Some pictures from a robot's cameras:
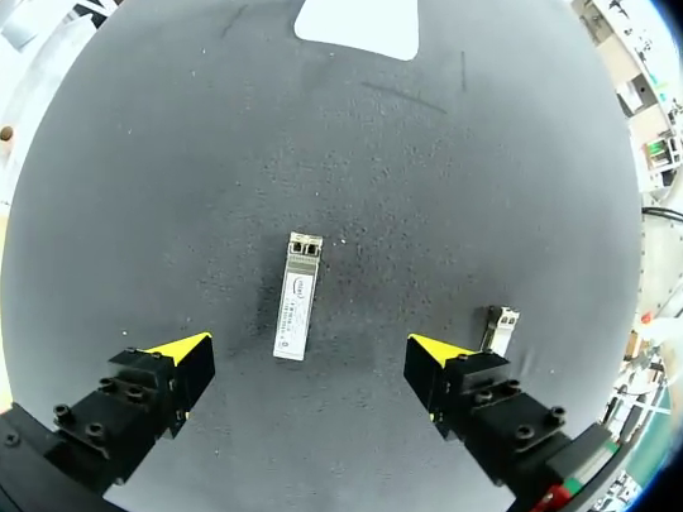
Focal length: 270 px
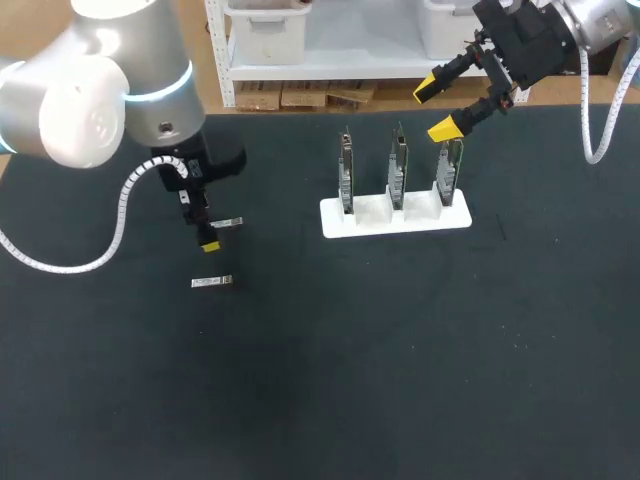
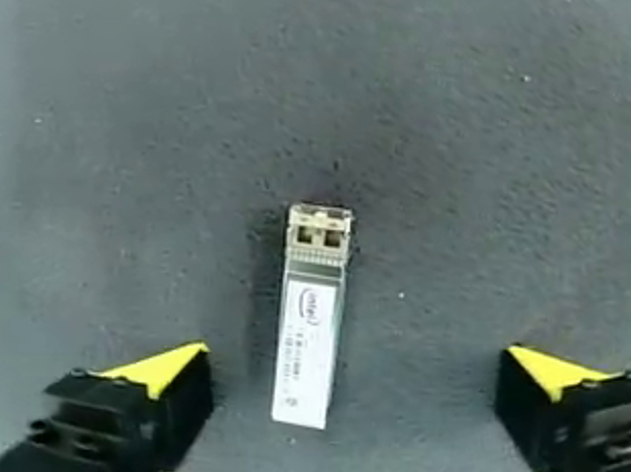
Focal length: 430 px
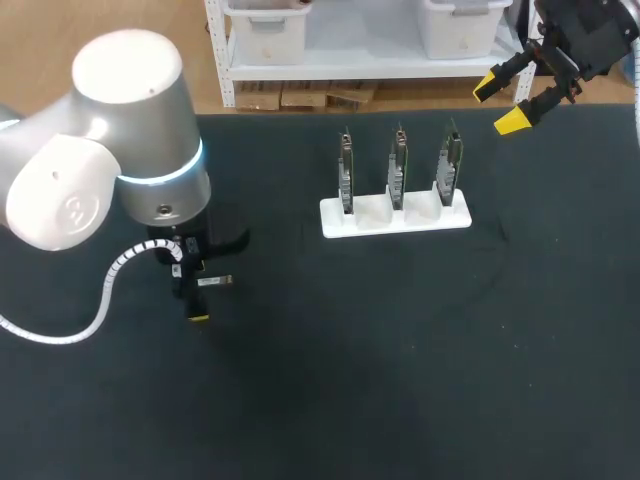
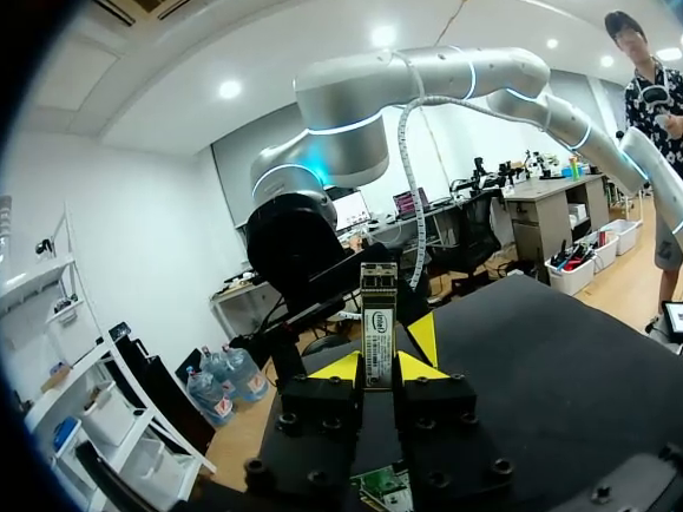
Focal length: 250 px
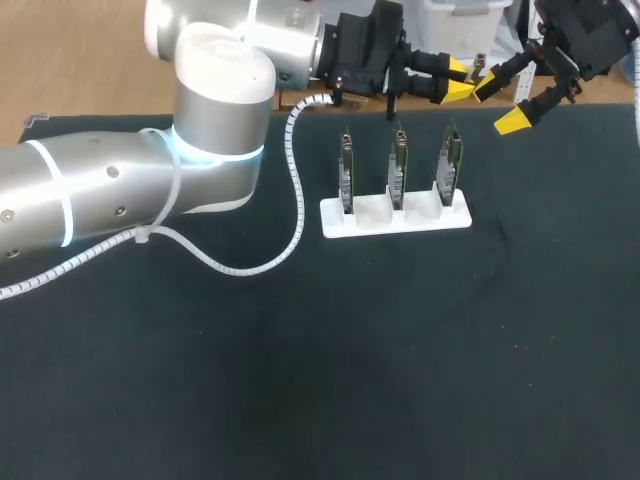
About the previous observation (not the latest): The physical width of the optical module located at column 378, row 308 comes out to 0.014 metres.
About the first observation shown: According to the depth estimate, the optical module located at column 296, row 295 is 0.114 metres from the camera.
